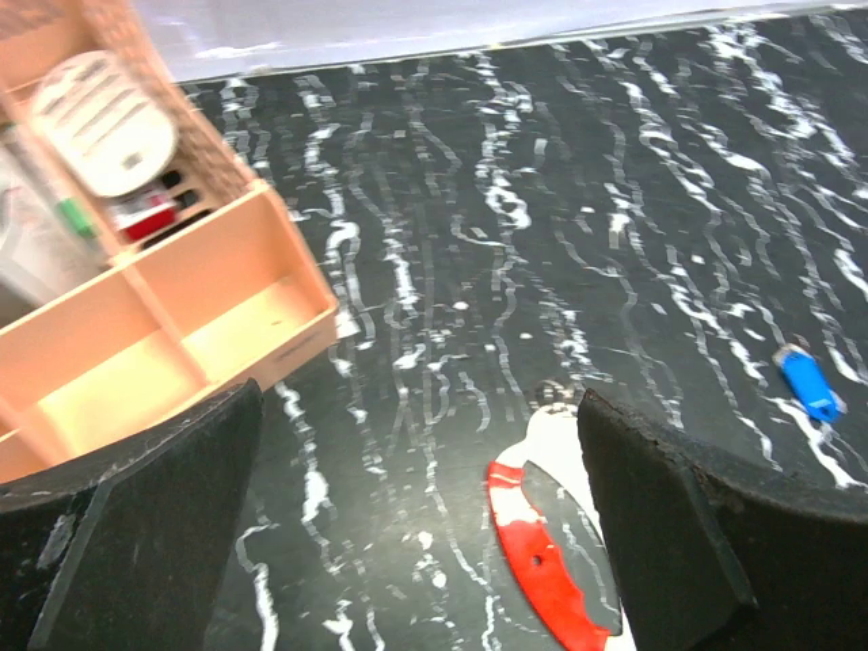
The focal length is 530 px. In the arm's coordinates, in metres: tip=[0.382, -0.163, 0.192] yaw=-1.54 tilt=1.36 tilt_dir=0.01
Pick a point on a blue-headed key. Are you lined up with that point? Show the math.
Blue-headed key: at (796, 365)
Spot straight below the gripper: (395, 504)
Gap right in the picture ≈ 0.272 m
Gap up in the picture ≈ 0.096 m
Picture right, in the arm's axes = (cos(yaw), sin(yaw)) = (cos(-1.54), sin(-1.54)) = (0.031, -1.000)
Picture up, in the arm's axes = (-sin(yaw), cos(yaw)) = (1.000, 0.031)
Move = gap right × picture right + gap up × picture up = 0.272 × (0.031, -1.000) + 0.096 × (1.000, 0.031) = (0.104, -0.269) m
Target = tip + move = (0.382, -0.163) + (0.104, -0.269) = (0.486, -0.432) m
Length of the move = √(0.104² + (-0.269)²) = 0.288 m
Lined up (within 0.02 m)? 0.288 ≥ 0.02, so no
